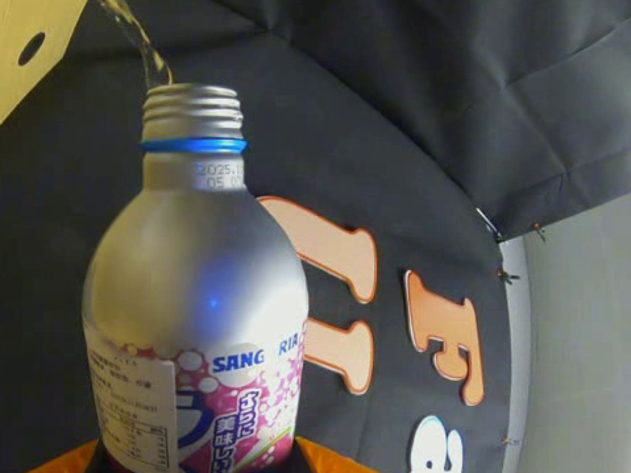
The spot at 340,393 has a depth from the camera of 58.1 cm.
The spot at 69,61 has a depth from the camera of 49.7 cm.
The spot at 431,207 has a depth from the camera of 89.3 cm.
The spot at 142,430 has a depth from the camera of 8.3 cm.
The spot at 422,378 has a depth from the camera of 73.5 cm.
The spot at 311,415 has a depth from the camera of 52.9 cm.
